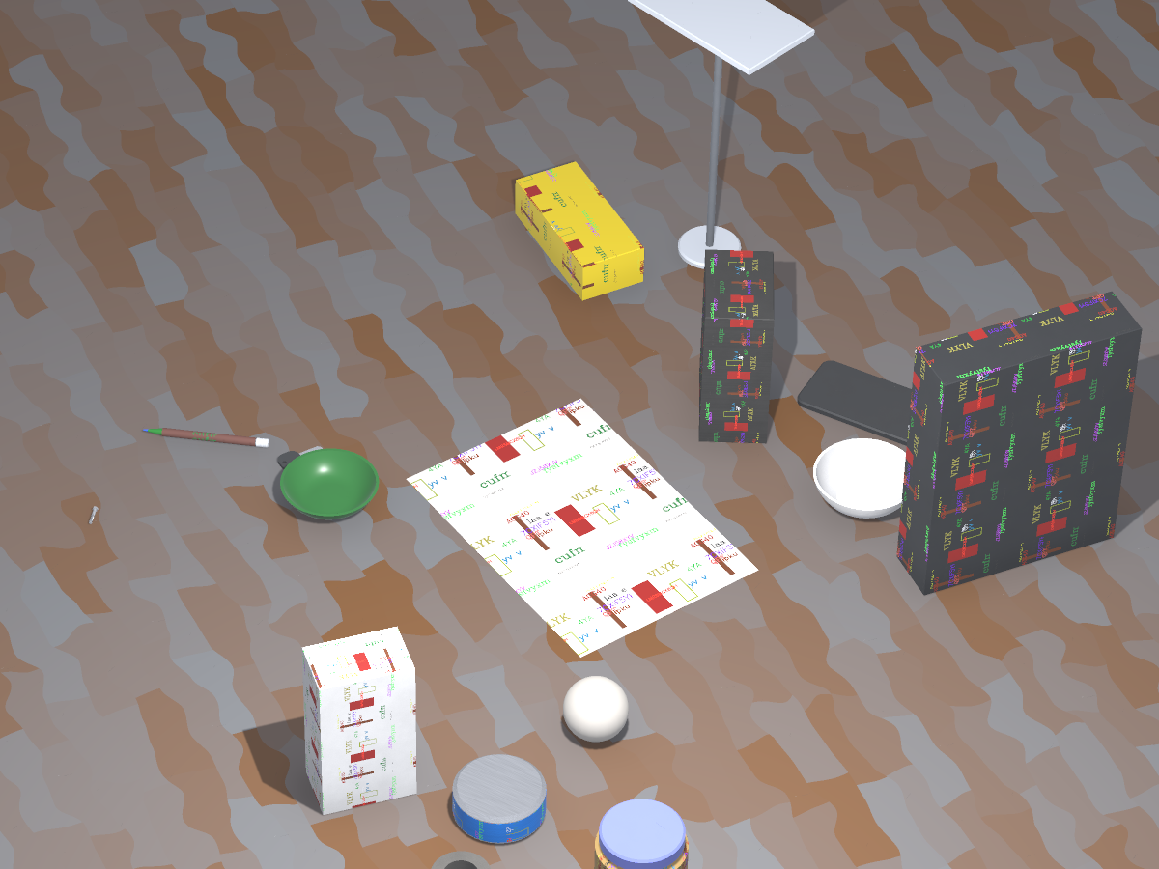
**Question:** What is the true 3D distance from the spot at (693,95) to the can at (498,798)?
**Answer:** 1.09 meters

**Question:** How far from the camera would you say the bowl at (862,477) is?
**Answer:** 4.42 meters

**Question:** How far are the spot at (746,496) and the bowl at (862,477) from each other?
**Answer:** 0.12 meters

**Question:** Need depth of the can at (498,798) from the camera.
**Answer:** 4.05 meters

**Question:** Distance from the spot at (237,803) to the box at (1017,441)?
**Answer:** 0.80 meters

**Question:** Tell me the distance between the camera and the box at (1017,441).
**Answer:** 4.22 meters

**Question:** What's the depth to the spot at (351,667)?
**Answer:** 3.99 meters

